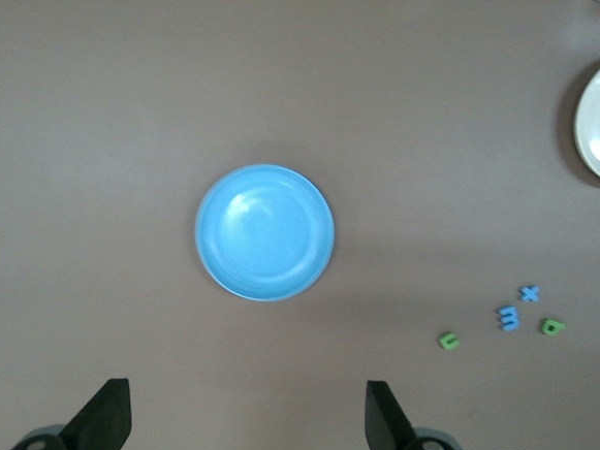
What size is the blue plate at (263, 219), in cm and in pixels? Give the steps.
Physical size ≈ 20.2 cm
Edges: (215, 183), (313, 281)
Size in pixels = sqrt((313 - 215)^2 + (281 - 183)^2) = 139 px
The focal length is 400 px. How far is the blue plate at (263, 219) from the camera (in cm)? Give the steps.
Distance = focal length * physical size / size in pixels = 400 * 20.2 / 139 = 58.1 cm
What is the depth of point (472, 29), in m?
0.58
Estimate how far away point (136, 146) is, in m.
0.59
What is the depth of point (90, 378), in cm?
63.0
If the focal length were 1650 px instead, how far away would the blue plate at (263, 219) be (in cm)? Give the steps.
Distance = focal length * physical size / size in pixels = 1650 * 20.2 / 139 = 239.8 cm
